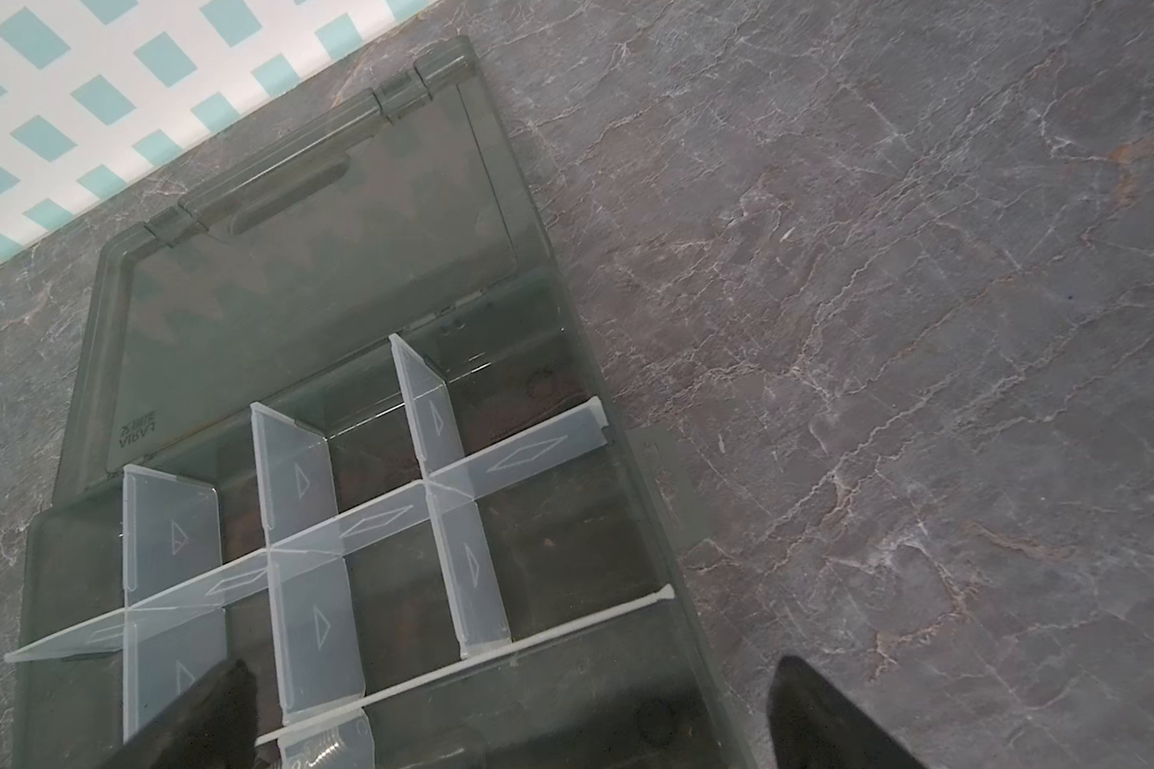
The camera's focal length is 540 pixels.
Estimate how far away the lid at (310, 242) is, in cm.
34.3
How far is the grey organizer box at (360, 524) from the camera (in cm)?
25.5
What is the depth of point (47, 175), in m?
0.451
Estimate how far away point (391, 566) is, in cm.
26.1
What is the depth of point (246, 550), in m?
0.290
